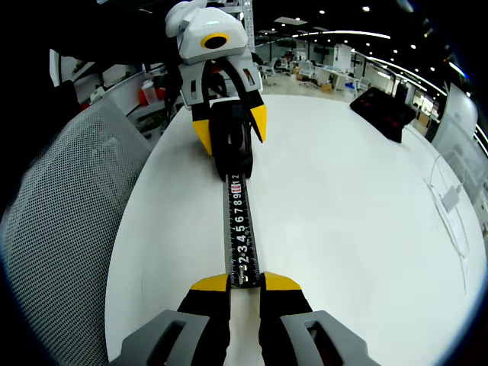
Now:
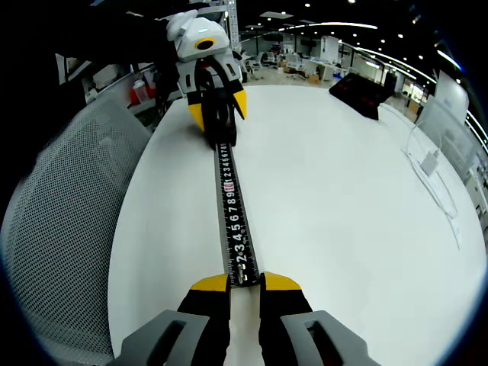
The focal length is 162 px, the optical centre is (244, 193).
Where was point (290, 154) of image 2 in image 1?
[315, 194]
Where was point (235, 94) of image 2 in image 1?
[252, 110]
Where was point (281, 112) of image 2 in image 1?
[303, 132]
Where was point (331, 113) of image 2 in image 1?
[355, 136]
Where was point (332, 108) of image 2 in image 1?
[355, 128]
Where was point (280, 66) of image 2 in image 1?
[293, 73]
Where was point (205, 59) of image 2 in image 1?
[217, 61]
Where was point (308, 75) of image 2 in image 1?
[321, 83]
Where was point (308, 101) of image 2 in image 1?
[330, 118]
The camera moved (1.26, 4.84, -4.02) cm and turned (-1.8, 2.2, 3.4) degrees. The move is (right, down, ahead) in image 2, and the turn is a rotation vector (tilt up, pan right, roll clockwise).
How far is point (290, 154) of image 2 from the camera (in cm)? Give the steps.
Same point in image 1: (315, 194)
Lens distortion: too large to triangulate
Estimated depth: about 22.9 cm
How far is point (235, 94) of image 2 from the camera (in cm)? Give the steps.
Same point in image 1: (252, 110)
Lens distortion: too large to triangulate
Estimated depth: about 22.9 cm
